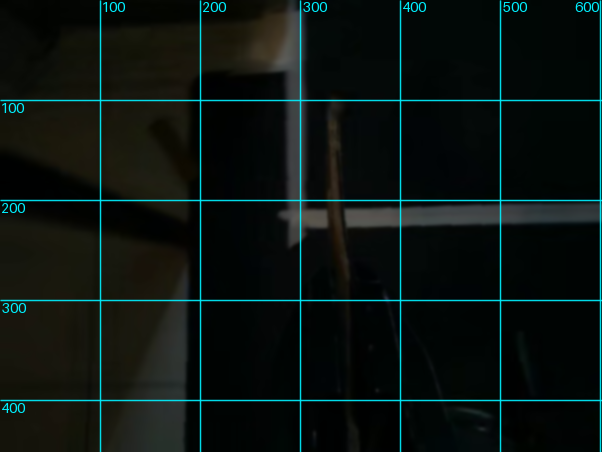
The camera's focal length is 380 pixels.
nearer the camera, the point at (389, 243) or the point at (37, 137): The point at (389, 243).
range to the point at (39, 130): 31.7 in.
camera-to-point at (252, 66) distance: 29.9 in.
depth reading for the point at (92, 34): 33.0 in.
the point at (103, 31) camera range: 32.9 in.
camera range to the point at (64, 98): 32.3 in.
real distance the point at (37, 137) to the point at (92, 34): 10.2 in.
